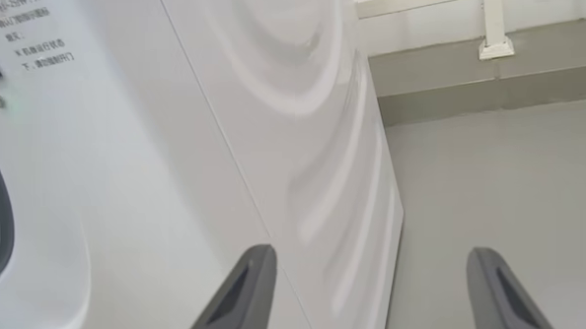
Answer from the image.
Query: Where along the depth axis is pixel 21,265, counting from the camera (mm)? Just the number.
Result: 370
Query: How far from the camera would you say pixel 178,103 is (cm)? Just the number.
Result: 25.3
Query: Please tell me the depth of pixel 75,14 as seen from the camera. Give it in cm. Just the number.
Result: 21.0
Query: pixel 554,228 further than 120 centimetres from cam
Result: no
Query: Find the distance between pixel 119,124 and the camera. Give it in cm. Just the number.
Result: 23.7
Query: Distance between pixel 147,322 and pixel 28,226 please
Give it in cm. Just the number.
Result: 10.0
